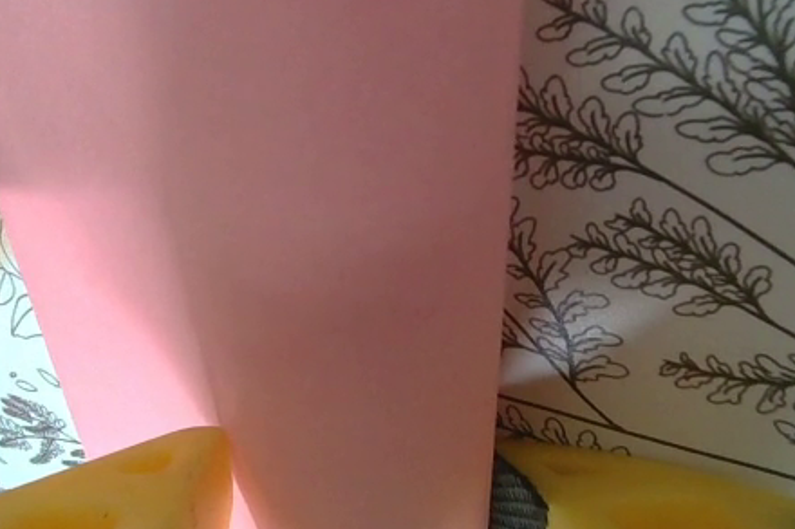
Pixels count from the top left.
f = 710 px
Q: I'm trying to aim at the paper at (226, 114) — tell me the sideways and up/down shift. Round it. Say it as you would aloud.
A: left by one inch and up by two inches
